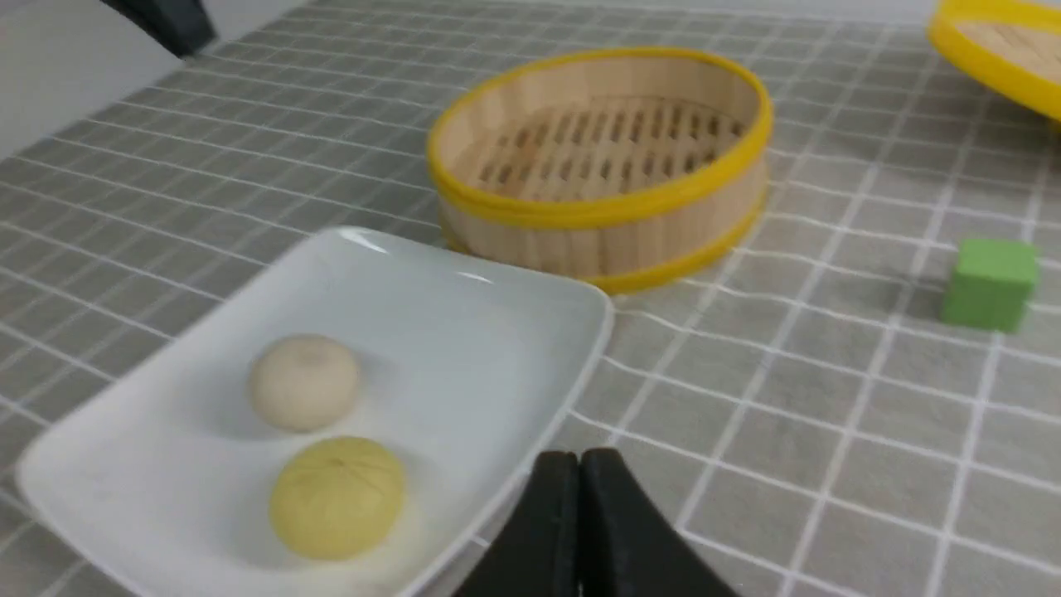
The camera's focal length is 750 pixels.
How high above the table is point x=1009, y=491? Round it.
0 cm

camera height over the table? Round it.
28 cm

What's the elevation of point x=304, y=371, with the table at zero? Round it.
5 cm

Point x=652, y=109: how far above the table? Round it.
3 cm

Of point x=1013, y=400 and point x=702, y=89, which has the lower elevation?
point x=1013, y=400

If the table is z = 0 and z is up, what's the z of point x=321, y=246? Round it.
3 cm

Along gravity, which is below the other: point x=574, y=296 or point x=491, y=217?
point x=574, y=296

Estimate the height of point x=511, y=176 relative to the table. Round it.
3 cm

